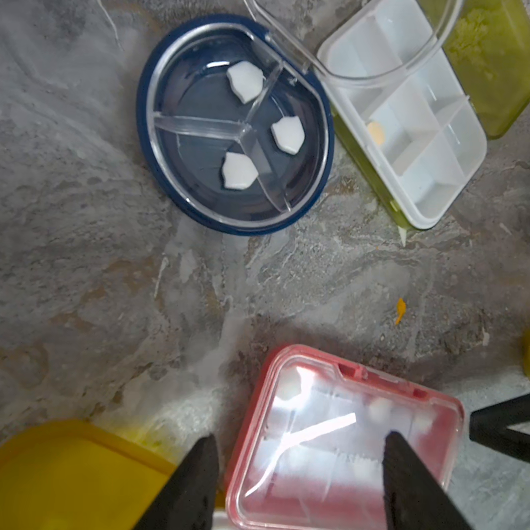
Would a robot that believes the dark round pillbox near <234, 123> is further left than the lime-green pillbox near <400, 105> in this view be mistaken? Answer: no
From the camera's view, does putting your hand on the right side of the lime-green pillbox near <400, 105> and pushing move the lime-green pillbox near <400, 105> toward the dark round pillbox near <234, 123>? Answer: yes
